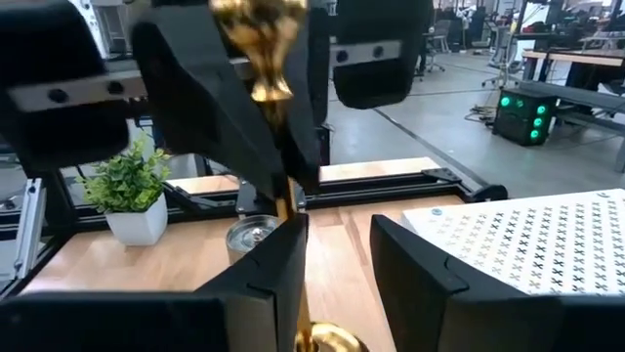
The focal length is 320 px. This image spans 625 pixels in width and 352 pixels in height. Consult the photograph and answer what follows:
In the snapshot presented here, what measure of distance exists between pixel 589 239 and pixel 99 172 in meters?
0.561

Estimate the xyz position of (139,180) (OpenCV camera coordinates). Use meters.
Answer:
(-0.249, 0.008, 0.455)

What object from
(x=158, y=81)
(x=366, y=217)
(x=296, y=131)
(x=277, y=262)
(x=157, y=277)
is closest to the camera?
(x=277, y=262)

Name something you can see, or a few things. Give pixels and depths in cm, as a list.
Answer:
- stem [282, 208]: 9.9 cm

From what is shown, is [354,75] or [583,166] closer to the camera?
[354,75]

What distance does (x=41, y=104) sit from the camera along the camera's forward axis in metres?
0.117

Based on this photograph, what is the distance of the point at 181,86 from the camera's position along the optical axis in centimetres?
11.2

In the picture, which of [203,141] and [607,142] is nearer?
[203,141]

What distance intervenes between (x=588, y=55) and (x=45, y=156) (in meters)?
3.665

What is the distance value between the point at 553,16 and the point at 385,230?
4.599 m

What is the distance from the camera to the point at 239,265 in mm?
68

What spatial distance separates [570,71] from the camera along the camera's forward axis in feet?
9.928

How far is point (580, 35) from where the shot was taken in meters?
2.931

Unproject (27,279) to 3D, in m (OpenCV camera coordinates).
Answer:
(-0.403, 0.147, 0.446)

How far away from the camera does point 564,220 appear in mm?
265

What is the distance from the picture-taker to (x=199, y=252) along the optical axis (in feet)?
1.600

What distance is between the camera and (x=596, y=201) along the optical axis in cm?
28.9

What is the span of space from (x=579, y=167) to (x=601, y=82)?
0.877 meters
